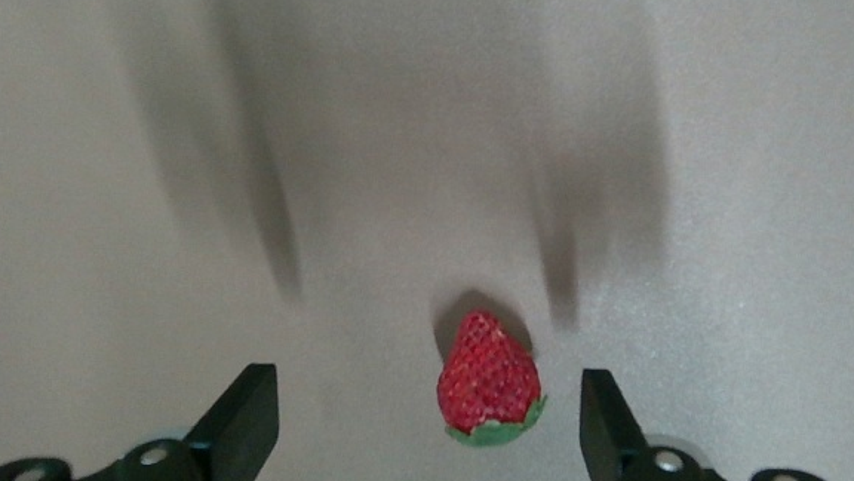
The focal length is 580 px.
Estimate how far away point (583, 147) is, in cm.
16.0
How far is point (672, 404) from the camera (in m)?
0.18
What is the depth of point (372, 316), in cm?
18.2
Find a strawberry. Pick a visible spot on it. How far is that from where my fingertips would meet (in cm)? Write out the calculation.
Where the fingertips would meet: at (429, 406), depth ≈ 16.4 cm
Strawberry: at (488, 383), depth ≈ 15.9 cm
Ahead = object depth - fingertip depth = 15.9 - 16.4 = -0.5 cm
Right of the fingertips ≈ 1.7 cm
Down from the fingertips ≈ -0.8 cm
Total distance = sqrt(ahead^2 + right^2 + down^2) = sqrt((-0.5)^2 + 1.7^2 + (-0.8)^2) = 1.9 cm
